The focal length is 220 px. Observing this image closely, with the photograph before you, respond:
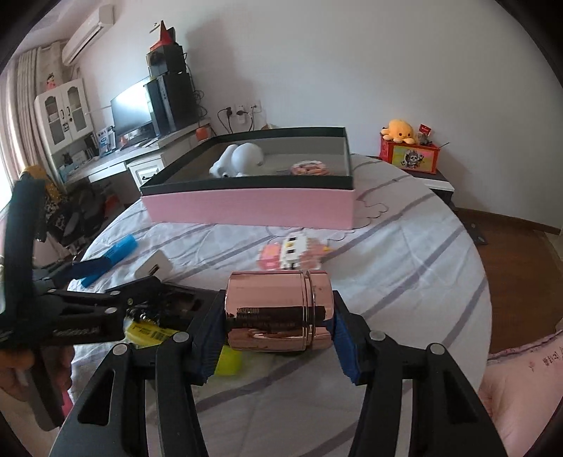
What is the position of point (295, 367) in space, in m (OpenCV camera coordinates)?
(0.011, 0.079, 0.118)

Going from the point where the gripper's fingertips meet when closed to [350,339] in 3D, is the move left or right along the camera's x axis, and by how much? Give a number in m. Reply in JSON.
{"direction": "right", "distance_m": 0.027}

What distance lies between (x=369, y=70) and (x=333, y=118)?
1.280 ft

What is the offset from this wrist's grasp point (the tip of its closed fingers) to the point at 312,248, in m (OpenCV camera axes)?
(0.027, -0.030, 0.039)

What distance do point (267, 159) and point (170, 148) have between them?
0.84 meters

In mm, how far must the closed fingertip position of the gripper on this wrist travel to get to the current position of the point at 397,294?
93

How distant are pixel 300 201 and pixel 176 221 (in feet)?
0.56

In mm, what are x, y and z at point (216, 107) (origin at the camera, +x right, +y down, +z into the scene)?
(-394, -877, 1188)

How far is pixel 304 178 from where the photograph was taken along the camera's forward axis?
194mm

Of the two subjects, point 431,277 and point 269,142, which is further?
point 269,142

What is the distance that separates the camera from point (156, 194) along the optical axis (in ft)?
0.82

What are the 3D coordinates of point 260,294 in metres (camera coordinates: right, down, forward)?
(-0.008, 0.025, 0.099)

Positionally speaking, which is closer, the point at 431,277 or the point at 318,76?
the point at 431,277

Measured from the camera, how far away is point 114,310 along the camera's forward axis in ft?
0.32

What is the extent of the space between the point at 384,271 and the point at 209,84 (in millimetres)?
1488

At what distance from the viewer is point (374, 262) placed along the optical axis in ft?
0.57

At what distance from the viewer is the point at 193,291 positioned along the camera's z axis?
0.17 meters

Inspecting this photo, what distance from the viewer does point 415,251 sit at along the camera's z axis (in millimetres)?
174

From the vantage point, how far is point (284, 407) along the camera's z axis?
0.10 metres

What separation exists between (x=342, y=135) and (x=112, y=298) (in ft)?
1.33

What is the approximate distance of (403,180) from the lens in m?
0.28

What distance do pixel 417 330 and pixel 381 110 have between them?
130.4 centimetres

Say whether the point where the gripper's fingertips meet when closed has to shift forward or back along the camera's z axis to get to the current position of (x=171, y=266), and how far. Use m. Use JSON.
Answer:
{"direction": "forward", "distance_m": 0.053}

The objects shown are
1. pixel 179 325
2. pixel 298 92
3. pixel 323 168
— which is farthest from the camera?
pixel 298 92

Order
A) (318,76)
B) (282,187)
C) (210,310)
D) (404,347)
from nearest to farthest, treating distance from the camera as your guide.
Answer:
(404,347) < (210,310) < (282,187) < (318,76)

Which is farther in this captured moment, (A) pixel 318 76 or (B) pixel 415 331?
(A) pixel 318 76

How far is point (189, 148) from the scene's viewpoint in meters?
1.11
